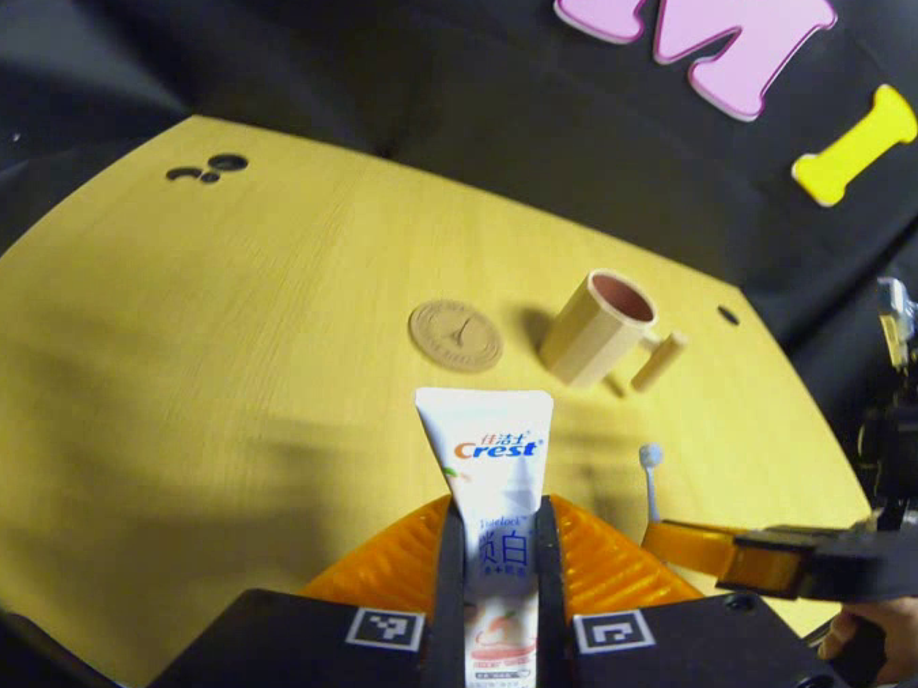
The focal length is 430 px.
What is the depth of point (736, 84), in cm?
46.7
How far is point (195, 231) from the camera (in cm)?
33.5
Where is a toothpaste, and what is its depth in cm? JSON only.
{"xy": [493, 518], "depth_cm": 12.2}
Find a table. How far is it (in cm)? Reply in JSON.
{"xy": [181, 355], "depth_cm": 24.9}
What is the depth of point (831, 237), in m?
0.70
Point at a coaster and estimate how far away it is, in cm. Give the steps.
Pixel: (456, 337)
Edges: (411, 314), (500, 358)
Apparent size = √((500 - 411)² + (358 - 314)²) = 99 px
Physical size ≈ 9.5 cm
Distance from the camera = focal length · physical size / apparent size = 430 · 9.5 / 99 = 41.3 cm
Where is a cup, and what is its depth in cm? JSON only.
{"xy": [600, 328], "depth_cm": 37.7}
